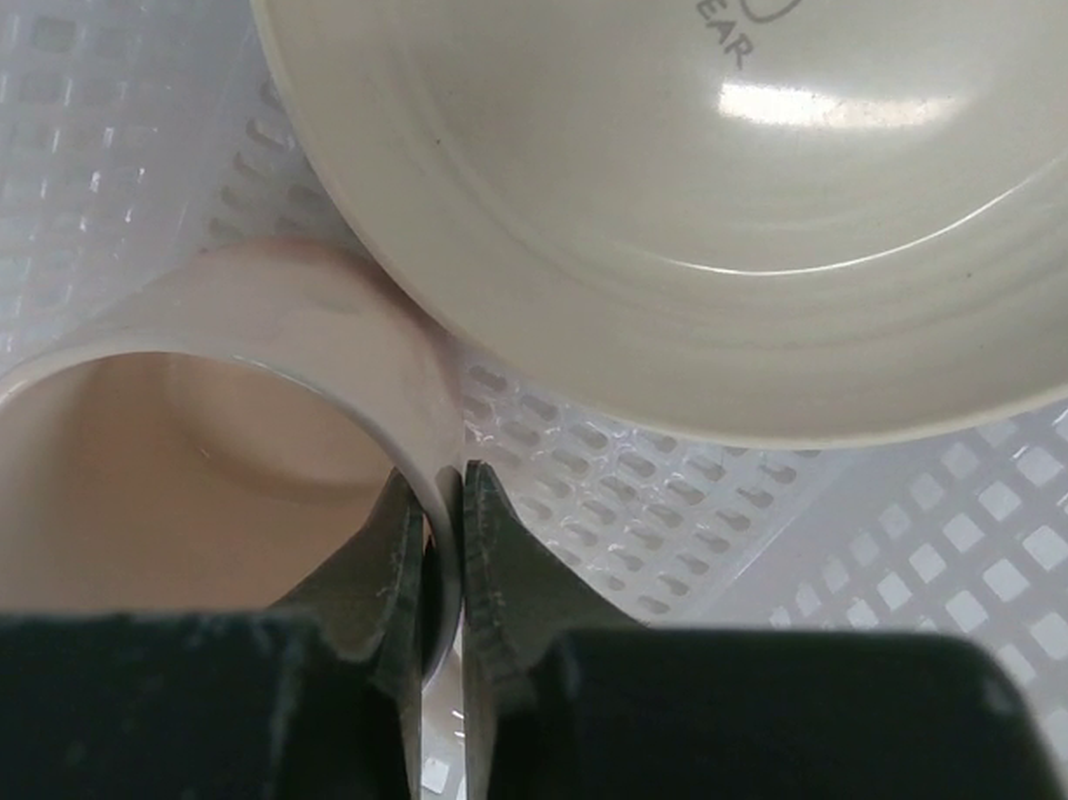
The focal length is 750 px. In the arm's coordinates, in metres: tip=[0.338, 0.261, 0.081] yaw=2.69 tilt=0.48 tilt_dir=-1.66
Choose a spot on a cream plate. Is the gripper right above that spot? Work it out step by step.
Cream plate: at (777, 194)
Where the gripper would land: (490, 360)
Gap right in the image ≈ 0.063 m
Gap up in the image ≈ 0.049 m
Image right, in the arm's axes = (cos(yaw), sin(yaw)) = (cos(2.69), sin(2.69)) = (-0.900, 0.436)
Image up, in the arm's axes = (-sin(yaw), cos(yaw)) = (-0.436, -0.900)
Move = gap right · image right + gap up · image up = 0.063 · (-0.900, 0.436) + 0.049 · (-0.436, -0.900) = (-0.078, -0.017) m
Goal = tip + move = (0.338, 0.261) + (-0.078, -0.017) = (0.260, 0.244) m
Distance to move = √((-0.078)² + (-0.017)²) = 0.080 m
Lined up (within 0.02 m)? 0.080 ≥ 0.02, so no
